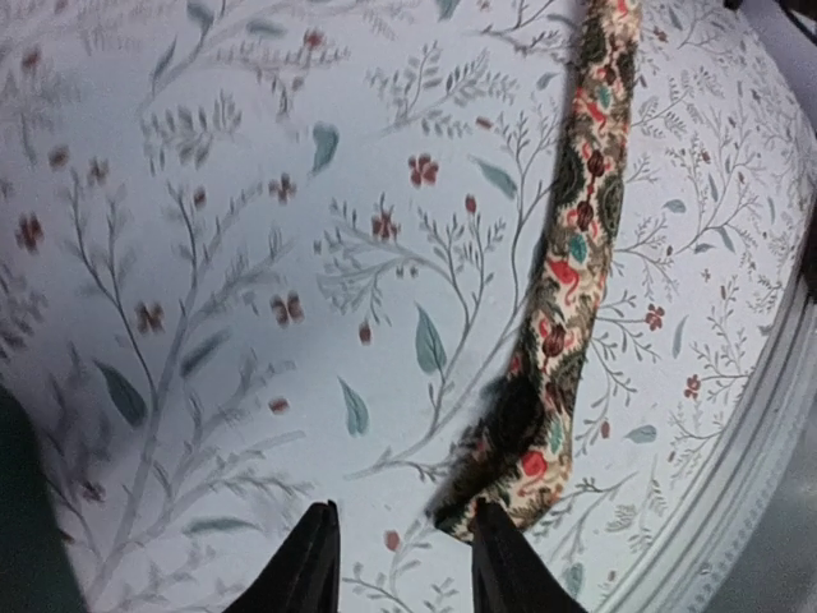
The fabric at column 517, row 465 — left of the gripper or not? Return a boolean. False
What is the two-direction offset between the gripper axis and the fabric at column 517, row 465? The gripper should go 5.0 cm right and 5.6 cm down.
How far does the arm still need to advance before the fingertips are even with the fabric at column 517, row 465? Around 6.9 cm forward.
